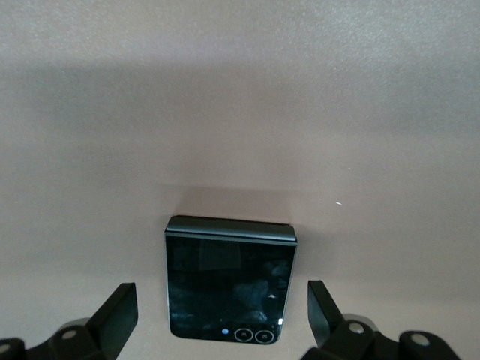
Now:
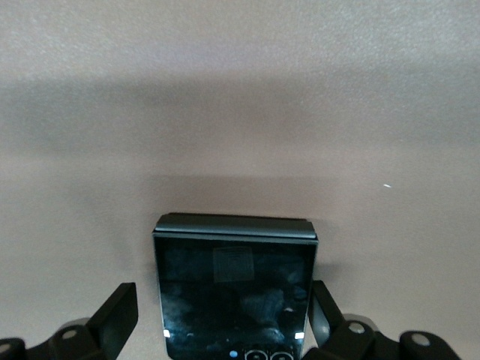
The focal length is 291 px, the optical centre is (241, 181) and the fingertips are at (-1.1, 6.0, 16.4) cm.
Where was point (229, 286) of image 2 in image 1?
[224, 276]
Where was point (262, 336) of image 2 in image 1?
[249, 317]
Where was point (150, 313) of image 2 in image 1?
[158, 295]
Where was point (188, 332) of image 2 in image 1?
[189, 313]
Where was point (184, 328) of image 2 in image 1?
[185, 310]
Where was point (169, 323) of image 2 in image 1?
[173, 305]
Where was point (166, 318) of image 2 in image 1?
[171, 301]
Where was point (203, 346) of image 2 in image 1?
[201, 324]
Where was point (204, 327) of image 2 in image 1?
[202, 309]
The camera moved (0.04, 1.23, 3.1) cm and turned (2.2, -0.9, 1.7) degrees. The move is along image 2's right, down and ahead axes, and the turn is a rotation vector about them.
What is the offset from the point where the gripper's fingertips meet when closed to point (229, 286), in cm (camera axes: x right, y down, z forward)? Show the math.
In image 1: (224, 276)
Lens distortion: small
Without the rotation = (224, 276) rotated by (-2.2, 0.9, -1.7) degrees = (231, 289)
Shift in y = 289 - 286 = 3 px, too small to triangulate
Depth by eye ≈ 13.6 cm
Right of the camera = (x - centre x) · depth / focal length = (229 - 241) · 13.6 / 291 = -0.6 cm
Down from the camera = (y - centre y) · depth / focal length = (286 - 181) · 13.6 / 291 = 4.9 cm
From the fingertips = (right, down, depth) - fingertips = (-0.6, 4.9, 13.6) - (-1.1, 6.0, 16.4) = (0.5, -1.1, -2.8) cm
Between the fingers? maybe
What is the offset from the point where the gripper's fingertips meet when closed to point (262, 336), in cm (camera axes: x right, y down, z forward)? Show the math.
In image 1: (249, 317)
Lens distortion: small
Without the rotation = (249, 317) rotated by (-2.2, 0.9, -1.7) degrees = (258, 331)
Shift in y = 331 - 336 = -5 px, too small to triangulate
Depth by eye ≈ 14.5 cm
Right of the camera = (x - centre x) · depth / focal length = (262 - 241) · 14.5 / 291 = 1.0 cm
Down from the camera = (y - centre y) · depth / focal length = (336 - 181) · 14.5 / 291 = 7.7 cm
From the fingertips = (right, down, depth) - fingertips = (1.0, 7.7, 14.5) - (-1.1, 6.0, 16.4) = (2.1, 1.7, -1.9) cm
Between the fingers? maybe
